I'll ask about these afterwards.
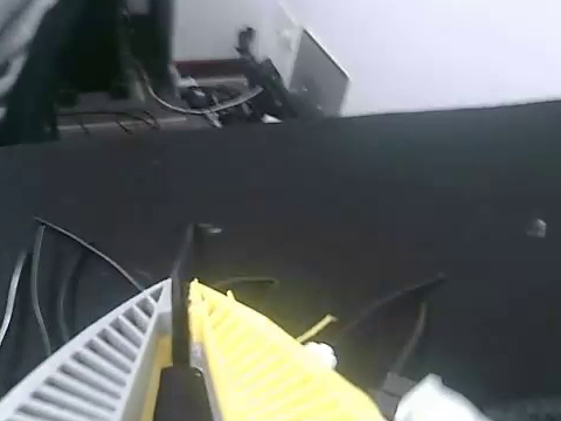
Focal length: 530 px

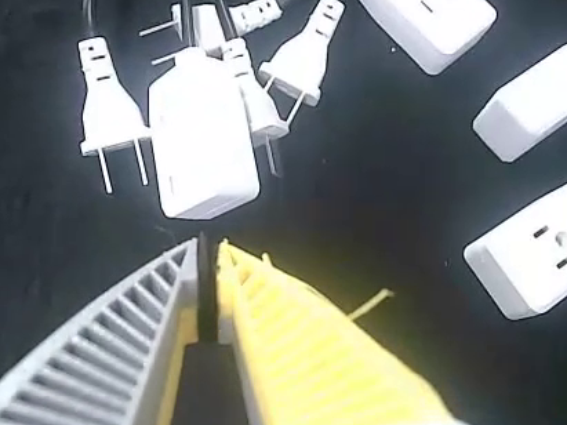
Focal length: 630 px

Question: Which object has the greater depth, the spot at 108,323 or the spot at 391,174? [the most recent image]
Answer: spot at 391,174

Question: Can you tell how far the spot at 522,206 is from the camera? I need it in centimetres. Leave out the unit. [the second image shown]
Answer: 23.0

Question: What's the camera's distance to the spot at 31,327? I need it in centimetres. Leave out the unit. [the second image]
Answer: 19.9

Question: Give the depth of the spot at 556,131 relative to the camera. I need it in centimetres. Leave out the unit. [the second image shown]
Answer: 23.9

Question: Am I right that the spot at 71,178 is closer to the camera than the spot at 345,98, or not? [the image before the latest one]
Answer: yes

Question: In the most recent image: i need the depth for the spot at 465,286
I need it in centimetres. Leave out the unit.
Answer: 22.0

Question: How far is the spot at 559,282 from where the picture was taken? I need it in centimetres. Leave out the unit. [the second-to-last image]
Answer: 41.2

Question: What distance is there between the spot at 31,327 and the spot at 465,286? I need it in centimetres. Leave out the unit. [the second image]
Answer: 14.4

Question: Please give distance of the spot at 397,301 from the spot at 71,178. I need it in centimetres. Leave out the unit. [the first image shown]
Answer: 25.6

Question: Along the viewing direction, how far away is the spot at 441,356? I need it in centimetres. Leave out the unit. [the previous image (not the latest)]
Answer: 34.8

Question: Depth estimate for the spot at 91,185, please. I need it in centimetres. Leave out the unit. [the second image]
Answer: 21.2

